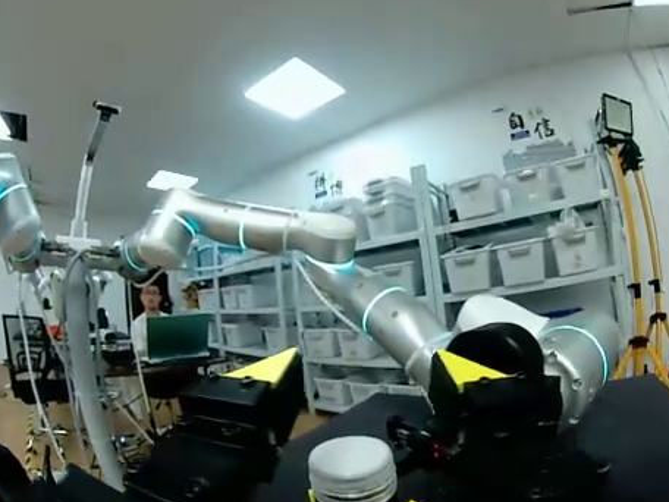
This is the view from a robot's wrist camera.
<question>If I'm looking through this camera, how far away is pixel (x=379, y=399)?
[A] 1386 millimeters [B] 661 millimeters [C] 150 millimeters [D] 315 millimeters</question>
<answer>[B]</answer>
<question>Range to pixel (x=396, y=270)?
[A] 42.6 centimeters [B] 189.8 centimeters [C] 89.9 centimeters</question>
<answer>[B]</answer>
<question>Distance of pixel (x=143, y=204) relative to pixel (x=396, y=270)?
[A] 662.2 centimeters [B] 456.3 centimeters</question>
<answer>[B]</answer>
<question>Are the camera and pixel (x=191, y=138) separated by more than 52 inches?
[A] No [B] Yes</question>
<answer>[B]</answer>
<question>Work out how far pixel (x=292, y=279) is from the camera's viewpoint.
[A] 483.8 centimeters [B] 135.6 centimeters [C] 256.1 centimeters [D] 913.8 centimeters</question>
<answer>[C]</answer>
